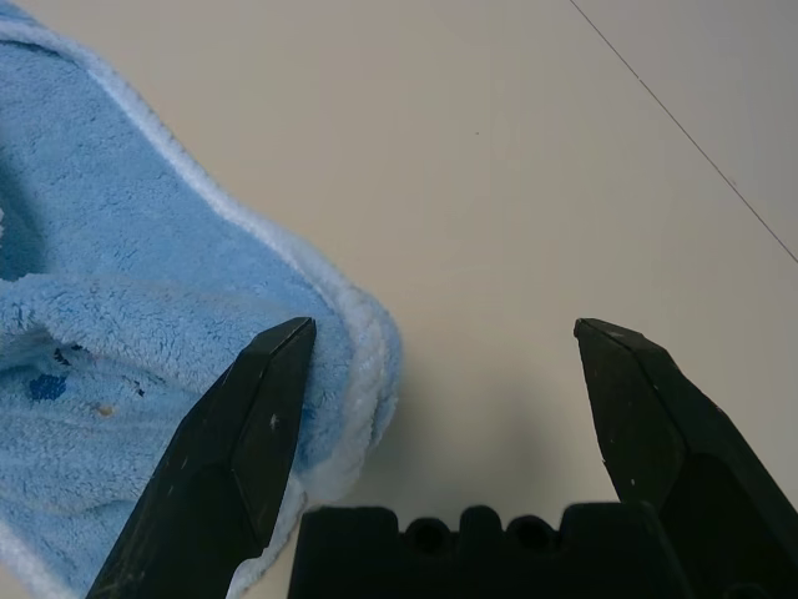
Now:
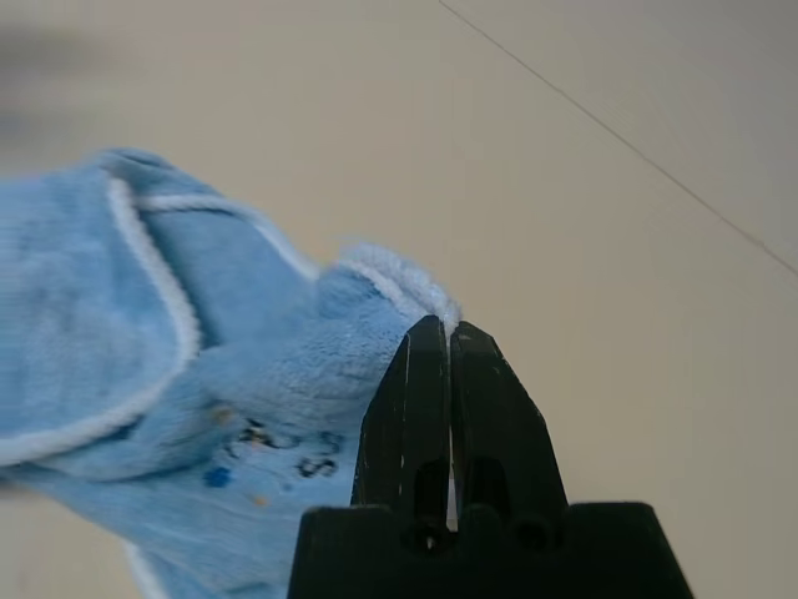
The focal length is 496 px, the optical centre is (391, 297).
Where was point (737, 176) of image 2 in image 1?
[723, 109]
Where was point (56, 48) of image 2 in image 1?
out of view
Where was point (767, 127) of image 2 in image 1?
[761, 54]
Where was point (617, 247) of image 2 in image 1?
[592, 182]
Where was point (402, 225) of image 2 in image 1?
[351, 133]
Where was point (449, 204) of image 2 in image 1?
[410, 111]
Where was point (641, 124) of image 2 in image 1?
[634, 34]
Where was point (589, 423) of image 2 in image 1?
[540, 382]
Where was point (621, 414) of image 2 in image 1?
[574, 373]
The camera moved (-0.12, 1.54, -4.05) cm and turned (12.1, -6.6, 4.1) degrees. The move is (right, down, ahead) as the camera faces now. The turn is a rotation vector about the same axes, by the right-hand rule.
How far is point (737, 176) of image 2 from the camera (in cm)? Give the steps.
In image 1: (723, 109)
Lens distortion: small
Corrected for the turn = (723, 109) rotated by (-12.1, 6.6, -4.1) degrees = (777, 186)
Shift in x = 777 - 737 = 40 px
Pixels from centre = 777 - 391 = 386 px
Depth = (focal length · move right - pixels from centre · move ahead) / shift = (496 · (-0.12) - 386 · (-4.05)) / 40 = (-59.52 - (-1563.3)) / 40 = 1503.78 / 40 = 37.6 cm
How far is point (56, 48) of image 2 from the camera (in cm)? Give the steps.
In image 1: out of view, so can't triangulate
Depth by eye ≈ 31.1 cm
